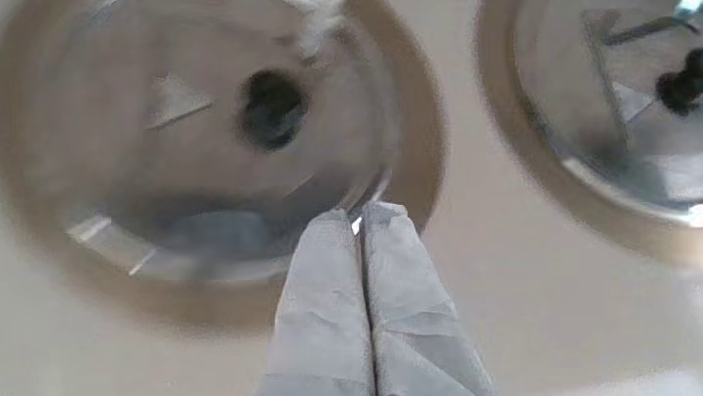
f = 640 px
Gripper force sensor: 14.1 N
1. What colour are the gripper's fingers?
They are whitish grey.
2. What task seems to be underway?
Gripping or moving a round lid
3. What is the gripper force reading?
14.1 N
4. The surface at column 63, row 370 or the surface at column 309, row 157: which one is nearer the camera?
surface at column 63, row 370
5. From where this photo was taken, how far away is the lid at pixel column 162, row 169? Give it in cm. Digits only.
41.5
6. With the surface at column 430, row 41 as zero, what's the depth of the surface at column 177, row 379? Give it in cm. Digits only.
-16.5
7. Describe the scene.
Two round, shiny lids with dark knobs sit on a pale surface, one on the left and one partly cut off at the right. A gripper with two whitish, wrapped-looking fingers reaches up from the bottom to the edge of the left one. The picture is somewhat blurry.
